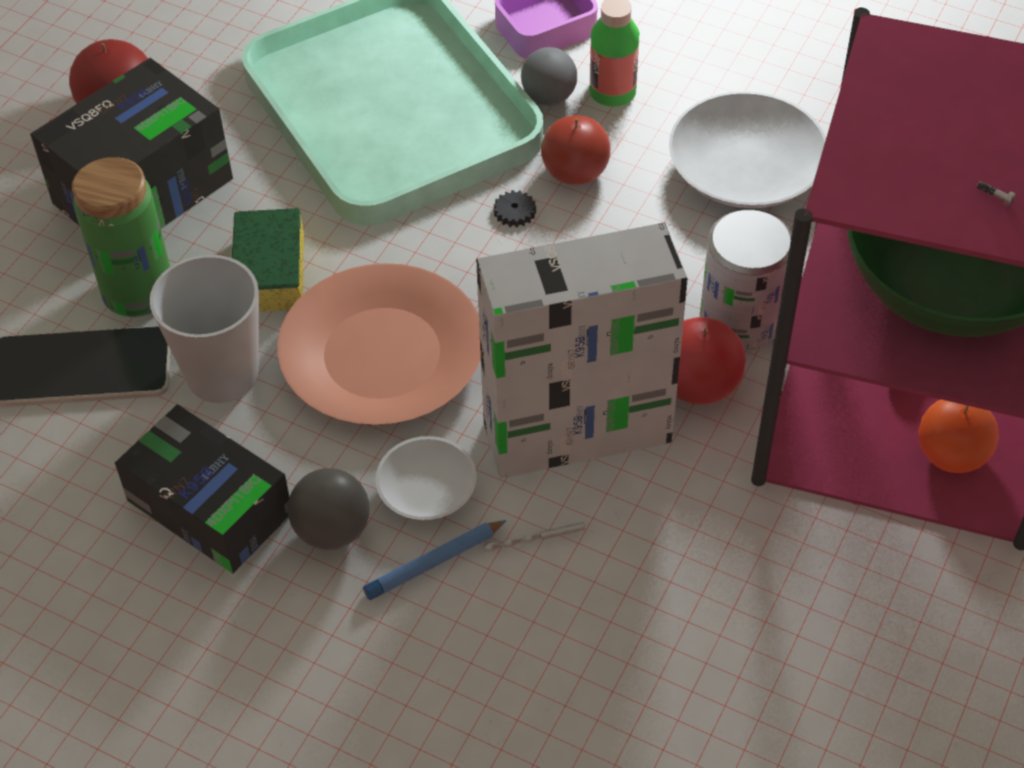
Quick check: the box at pixel [204, 487] wider than 0.04m? True or false?
true
Is the jar at pixel [120, 233]'s width under 0.04m? True or false?
false
Please check if the ball at pixel [328, 509]'s width goes beyond 0.14m. True or false?
false
